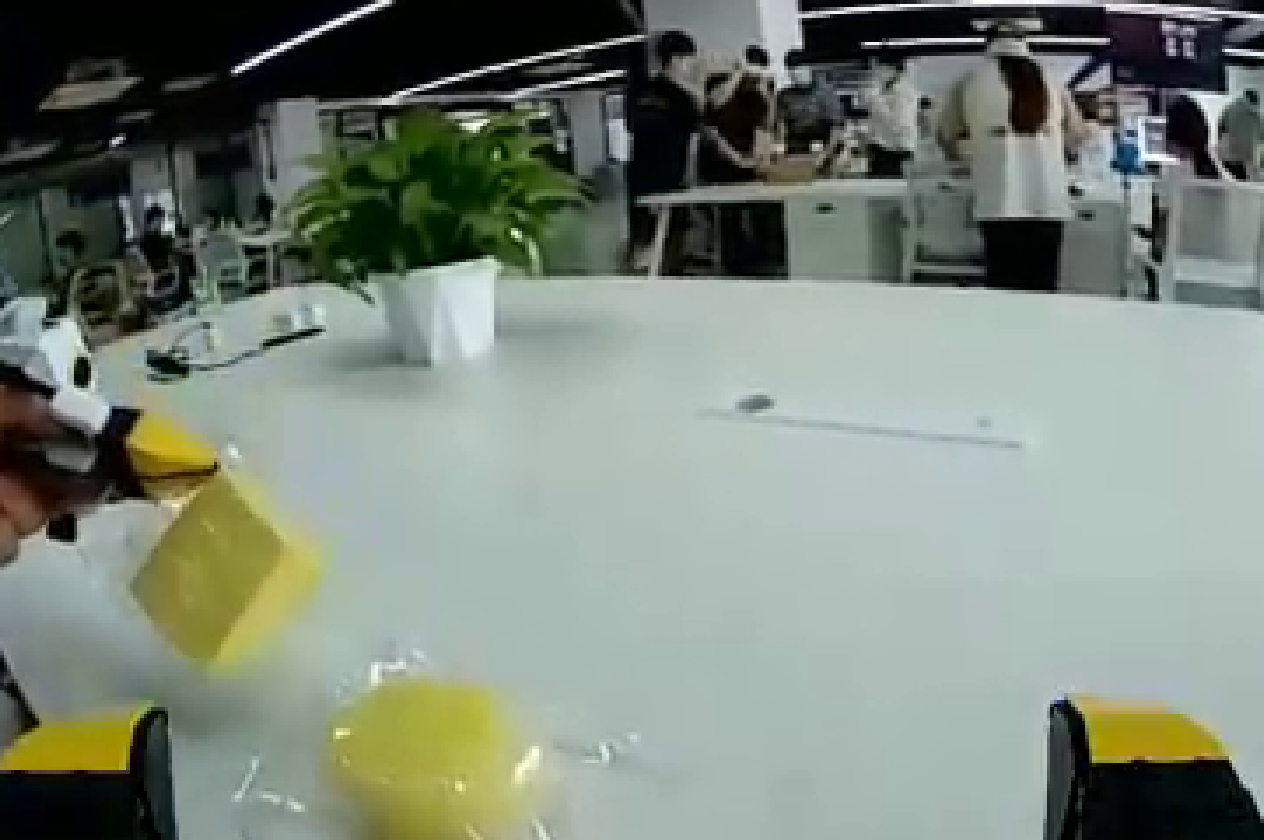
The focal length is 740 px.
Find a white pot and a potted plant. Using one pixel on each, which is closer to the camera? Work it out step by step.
White pot: pixel (439, 309), depth ≈ 89.9 cm
Potted plant: pixel (414, 215), depth ≈ 79.7 cm
Depths: 79.7 < 89.9
Closer: potted plant
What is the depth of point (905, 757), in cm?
26.2
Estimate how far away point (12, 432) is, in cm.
30.3
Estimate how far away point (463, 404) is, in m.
0.769
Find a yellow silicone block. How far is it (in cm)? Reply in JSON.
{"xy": [229, 572], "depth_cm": 30.3}
